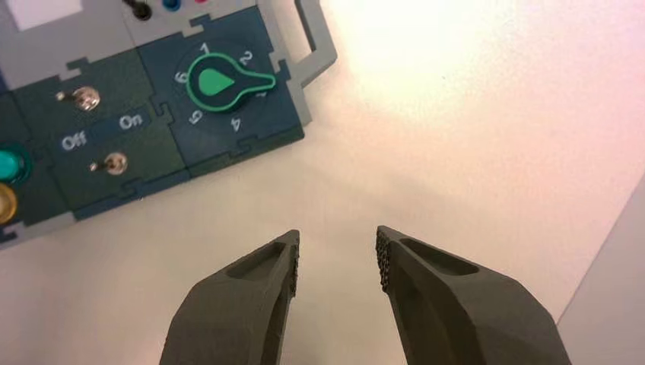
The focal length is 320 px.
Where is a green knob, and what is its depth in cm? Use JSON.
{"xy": [220, 84], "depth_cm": 23.4}
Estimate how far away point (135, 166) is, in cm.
25.7
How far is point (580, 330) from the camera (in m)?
0.394
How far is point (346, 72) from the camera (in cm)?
34.5
